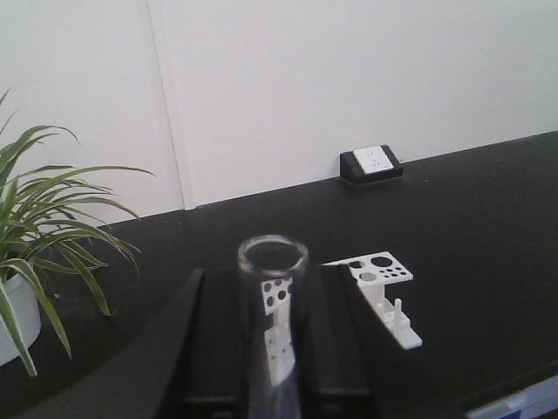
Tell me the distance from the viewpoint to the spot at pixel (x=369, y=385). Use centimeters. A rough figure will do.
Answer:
7 cm.
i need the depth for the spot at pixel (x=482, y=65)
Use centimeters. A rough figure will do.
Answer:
125 cm.
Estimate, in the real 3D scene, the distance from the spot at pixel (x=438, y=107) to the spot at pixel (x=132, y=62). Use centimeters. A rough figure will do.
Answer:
84 cm.
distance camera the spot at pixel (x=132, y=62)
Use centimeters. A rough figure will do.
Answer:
94 cm.
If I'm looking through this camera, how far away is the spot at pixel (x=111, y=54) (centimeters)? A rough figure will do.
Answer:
92 cm.
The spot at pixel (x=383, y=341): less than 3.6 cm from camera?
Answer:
No.
